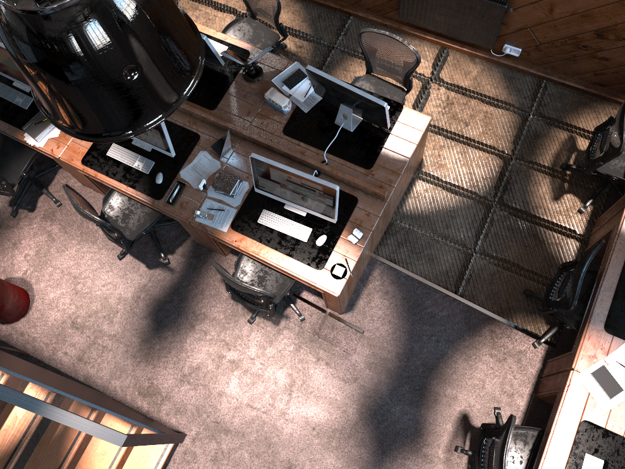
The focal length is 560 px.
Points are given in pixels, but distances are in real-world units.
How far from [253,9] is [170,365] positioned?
3.43 meters

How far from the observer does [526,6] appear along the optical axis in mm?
4960

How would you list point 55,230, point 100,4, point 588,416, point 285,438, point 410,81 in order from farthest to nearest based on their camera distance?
point 55,230 → point 410,81 → point 285,438 → point 588,416 → point 100,4

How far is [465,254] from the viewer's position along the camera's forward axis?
508 centimetres

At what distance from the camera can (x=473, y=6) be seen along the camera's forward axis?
5.11 m

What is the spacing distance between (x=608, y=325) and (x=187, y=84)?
148 inches

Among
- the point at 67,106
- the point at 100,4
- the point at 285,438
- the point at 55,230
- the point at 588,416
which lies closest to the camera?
the point at 100,4

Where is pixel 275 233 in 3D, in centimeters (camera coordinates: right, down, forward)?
(-30, -1, 449)

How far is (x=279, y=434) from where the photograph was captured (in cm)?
469

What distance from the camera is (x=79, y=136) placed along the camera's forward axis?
4.46 ft

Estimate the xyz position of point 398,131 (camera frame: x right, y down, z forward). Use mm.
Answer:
(723, -864, 4711)

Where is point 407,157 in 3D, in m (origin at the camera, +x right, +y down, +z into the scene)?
(0.79, -0.63, 4.62)

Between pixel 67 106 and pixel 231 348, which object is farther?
pixel 231 348

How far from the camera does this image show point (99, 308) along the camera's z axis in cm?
519

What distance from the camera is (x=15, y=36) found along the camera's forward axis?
113 centimetres

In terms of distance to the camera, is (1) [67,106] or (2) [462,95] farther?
(2) [462,95]

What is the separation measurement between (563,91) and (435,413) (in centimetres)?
337

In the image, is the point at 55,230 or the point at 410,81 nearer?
the point at 410,81

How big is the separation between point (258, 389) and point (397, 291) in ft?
4.88

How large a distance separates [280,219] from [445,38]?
2.78 m

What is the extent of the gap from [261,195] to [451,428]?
2.46 metres

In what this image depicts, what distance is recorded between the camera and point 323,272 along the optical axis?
436 centimetres

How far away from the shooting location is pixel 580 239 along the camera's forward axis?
5.03m
